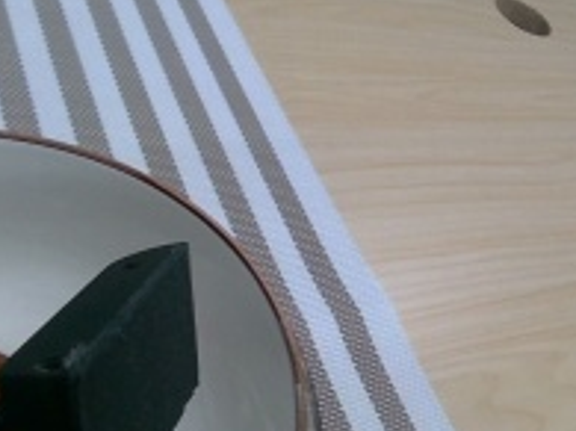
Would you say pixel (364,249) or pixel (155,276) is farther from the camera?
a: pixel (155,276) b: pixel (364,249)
b
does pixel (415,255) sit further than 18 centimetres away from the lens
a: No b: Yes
b
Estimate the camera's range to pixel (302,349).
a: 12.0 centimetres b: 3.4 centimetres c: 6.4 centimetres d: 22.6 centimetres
d
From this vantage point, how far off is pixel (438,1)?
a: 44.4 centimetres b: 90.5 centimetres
a
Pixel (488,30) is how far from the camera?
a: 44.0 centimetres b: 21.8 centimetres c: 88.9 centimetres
a
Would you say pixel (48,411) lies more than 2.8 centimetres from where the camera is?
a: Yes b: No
a
